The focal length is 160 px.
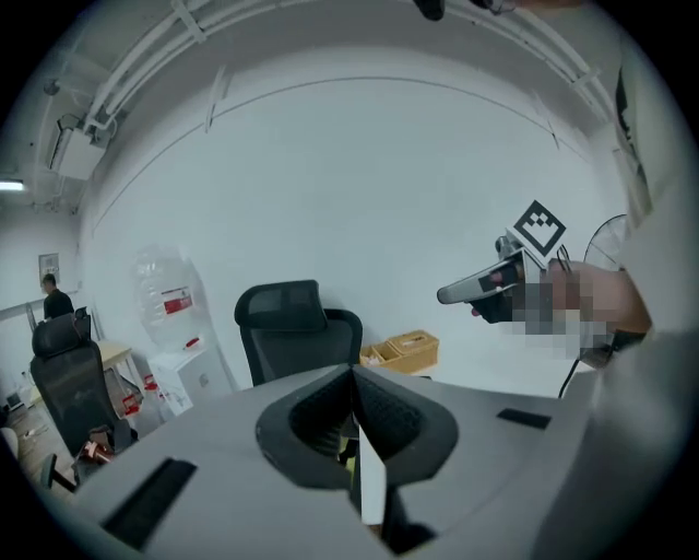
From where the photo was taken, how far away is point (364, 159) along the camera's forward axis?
62.0 centimetres

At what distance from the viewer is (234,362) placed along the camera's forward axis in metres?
0.759

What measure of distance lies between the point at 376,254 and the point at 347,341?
36.9 centimetres

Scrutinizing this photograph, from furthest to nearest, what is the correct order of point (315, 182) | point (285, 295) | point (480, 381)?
point (480, 381)
point (315, 182)
point (285, 295)

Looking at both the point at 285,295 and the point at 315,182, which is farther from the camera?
the point at 315,182

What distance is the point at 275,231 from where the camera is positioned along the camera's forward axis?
0.672m

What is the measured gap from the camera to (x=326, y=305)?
0.713m

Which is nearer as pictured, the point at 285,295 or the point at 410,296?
the point at 285,295

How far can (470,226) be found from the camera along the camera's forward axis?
2.135 feet

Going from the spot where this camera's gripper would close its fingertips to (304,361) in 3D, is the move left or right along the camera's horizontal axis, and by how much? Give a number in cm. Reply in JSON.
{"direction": "left", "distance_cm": 18.8}

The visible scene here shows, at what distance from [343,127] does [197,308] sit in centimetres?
117.6

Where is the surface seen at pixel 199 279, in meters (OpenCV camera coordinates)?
(-0.805, -0.007, 0.705)

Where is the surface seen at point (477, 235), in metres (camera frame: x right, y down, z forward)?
(0.611, -0.214, 0.655)

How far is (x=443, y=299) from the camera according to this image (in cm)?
20.3

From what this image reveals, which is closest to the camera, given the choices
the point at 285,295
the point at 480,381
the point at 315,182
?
the point at 285,295

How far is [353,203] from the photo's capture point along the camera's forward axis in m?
0.651

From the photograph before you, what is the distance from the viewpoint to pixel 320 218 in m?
0.662

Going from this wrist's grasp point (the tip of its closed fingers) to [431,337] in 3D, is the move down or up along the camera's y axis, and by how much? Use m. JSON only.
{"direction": "down", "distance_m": 0.177}

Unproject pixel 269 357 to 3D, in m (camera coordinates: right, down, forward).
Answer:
(-0.342, 0.326, 0.627)

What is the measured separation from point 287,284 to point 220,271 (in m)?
0.445

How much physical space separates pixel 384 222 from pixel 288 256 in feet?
1.426

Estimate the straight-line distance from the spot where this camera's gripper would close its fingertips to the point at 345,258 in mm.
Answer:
593

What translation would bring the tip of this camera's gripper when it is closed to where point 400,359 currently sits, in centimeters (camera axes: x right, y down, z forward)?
(17.0, 22.2, 42.2)

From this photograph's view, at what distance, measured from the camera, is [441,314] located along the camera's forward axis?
2.317 ft

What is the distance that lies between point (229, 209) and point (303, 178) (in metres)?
0.389

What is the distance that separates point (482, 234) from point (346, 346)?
0.801 metres

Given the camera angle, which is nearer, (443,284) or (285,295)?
(285,295)
